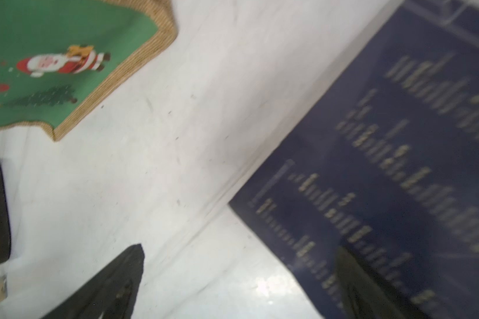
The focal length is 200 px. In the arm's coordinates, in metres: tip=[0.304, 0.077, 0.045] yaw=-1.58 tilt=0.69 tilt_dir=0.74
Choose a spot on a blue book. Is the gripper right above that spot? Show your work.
Blue book: at (395, 176)
Spot straight below the gripper: (265, 231)
Offset right in the image ≈ 0.063 m
Offset up in the image ≈ 0.039 m
Image right, in the arm's axes = (cos(yaw), sin(yaw)) = (cos(-1.58), sin(-1.58)) = (-0.009, -1.000)
Image up, in the arm's axes = (-sin(yaw), cos(yaw)) = (1.000, -0.009)
Move = offset right × image right + offset up × image up = 0.063 × (-0.009, -1.000) + 0.039 × (1.000, -0.009) = (0.038, -0.063) m
Target = tip + move = (0.304, 0.077) + (0.038, -0.063) = (0.342, 0.014) m
Length of the move = √(0.038² + (-0.063)²) = 0.074 m
Lined up (within 0.02 m)? 0.074 ≥ 0.02, so no
